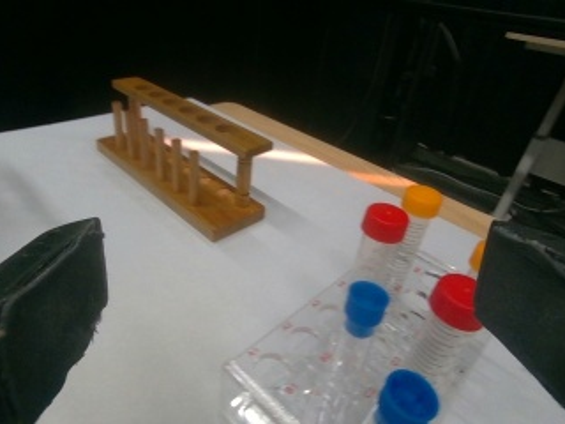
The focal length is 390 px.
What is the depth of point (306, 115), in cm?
169.8
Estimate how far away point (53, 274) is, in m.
0.066
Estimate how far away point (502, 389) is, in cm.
25.3
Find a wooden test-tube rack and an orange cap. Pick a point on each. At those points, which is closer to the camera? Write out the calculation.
Wooden test-tube rack: at (212, 202), depth ~ 38.7 cm
Orange cap: at (421, 198), depth ~ 21.5 cm
Depths: 21.5 < 38.7
Closer to the camera: orange cap
